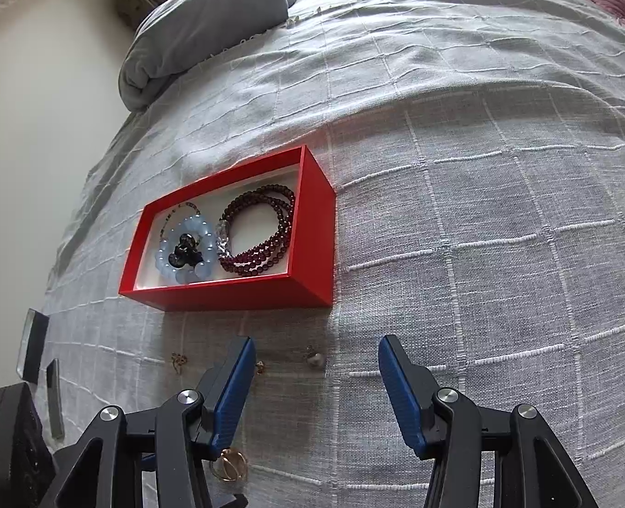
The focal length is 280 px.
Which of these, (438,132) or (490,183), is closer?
(490,183)

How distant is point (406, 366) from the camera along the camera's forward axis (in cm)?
9.2

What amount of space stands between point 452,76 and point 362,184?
14.2 centimetres

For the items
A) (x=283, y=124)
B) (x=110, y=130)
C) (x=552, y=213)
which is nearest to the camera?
(x=552, y=213)

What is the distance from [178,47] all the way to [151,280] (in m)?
0.688

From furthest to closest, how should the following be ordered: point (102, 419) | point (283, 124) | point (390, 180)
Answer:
point (283, 124) → point (390, 180) → point (102, 419)

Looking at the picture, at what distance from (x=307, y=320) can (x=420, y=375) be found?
0.103 meters

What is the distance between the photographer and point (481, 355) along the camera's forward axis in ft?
0.411

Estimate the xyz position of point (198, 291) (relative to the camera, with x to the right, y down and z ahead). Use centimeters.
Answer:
(-7.3, 2.3, 16.9)

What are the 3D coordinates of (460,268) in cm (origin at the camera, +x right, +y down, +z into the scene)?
(8.7, 0.8, 15.1)

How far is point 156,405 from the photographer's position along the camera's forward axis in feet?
0.683

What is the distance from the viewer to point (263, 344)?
7.37 inches

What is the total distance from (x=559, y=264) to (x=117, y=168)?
0.765 m

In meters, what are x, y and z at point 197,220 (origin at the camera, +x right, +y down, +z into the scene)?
(-0.088, -0.026, 0.203)

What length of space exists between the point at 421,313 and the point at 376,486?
0.105 m

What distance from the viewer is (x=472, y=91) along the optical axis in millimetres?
184

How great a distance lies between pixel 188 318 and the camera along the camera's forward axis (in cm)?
23.0

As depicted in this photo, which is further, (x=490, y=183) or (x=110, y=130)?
(x=110, y=130)

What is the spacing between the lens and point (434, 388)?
79 millimetres

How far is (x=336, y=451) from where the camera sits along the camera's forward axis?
13.4 cm

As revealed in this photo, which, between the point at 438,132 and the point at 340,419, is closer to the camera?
the point at 340,419

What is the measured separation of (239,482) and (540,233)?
0.868 feet

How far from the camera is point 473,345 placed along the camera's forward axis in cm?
13.0
